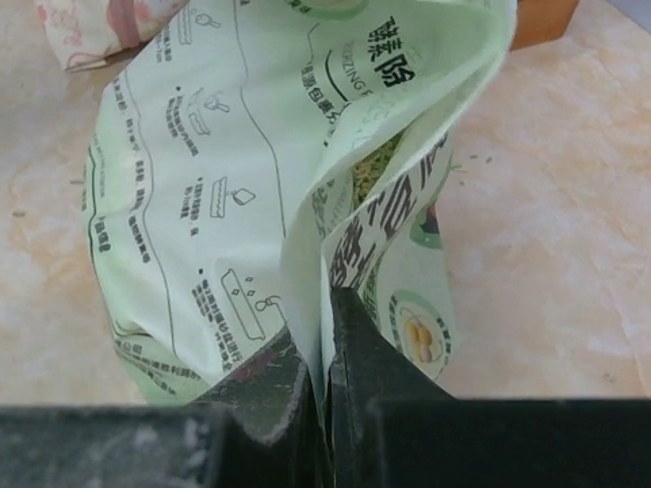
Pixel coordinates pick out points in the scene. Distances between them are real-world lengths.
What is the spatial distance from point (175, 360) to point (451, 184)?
0.783 ft

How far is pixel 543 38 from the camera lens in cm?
46.7

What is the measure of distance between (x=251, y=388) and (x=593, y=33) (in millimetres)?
510

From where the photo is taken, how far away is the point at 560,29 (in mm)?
469

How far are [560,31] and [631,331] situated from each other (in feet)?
0.886

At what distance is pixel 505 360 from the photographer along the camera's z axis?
0.313 m

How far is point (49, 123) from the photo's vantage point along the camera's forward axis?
0.389 metres

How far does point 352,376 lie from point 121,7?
1.222 ft

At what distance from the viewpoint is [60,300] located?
318 millimetres

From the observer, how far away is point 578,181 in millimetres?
387

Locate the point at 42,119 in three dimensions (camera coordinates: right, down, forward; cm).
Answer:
(-18.7, -8.3, 39.1)

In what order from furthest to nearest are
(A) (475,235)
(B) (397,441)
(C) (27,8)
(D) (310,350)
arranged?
(C) (27,8) > (A) (475,235) > (D) (310,350) > (B) (397,441)

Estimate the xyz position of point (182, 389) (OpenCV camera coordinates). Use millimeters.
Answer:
(-47, 48, 197)

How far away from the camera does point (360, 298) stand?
141mm

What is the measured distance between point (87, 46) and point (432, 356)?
1.079 ft

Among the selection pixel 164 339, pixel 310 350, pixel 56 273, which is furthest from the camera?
pixel 56 273

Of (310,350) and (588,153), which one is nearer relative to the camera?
(310,350)

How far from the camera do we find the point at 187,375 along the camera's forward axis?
193mm

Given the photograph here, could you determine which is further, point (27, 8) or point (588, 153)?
point (27, 8)

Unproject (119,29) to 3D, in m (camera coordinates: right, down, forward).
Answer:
(-0.139, -0.145, 0.393)

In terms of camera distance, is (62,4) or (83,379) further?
(62,4)

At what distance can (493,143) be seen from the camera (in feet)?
1.323

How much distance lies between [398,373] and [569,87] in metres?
0.419
